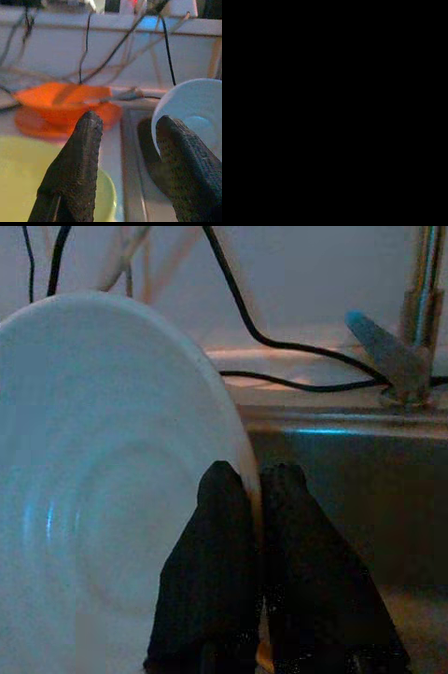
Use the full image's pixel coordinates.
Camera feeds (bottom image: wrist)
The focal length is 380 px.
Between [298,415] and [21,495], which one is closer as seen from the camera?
[21,495]

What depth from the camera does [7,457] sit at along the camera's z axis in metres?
0.159

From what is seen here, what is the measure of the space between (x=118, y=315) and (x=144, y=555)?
0.289 ft

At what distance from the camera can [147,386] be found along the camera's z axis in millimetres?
133

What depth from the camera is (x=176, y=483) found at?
139 millimetres

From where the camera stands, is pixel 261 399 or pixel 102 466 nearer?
pixel 102 466

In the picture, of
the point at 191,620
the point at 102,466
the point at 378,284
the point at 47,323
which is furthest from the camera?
the point at 378,284

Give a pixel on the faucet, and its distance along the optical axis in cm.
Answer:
[416,328], 27.9 cm

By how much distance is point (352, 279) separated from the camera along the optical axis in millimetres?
321

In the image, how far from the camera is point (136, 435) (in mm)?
147

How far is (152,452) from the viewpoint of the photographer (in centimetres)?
14.4

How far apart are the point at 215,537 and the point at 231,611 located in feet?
0.045

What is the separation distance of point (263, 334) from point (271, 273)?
2.21 inches

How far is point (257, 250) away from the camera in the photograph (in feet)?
1.096

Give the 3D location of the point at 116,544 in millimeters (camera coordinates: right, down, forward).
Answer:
(-44, 38, 152)

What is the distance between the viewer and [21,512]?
0.531 ft

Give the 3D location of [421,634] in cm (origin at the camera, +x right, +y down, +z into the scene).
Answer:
(17.2, 16.1, 32.6)

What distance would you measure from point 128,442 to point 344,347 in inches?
10.55
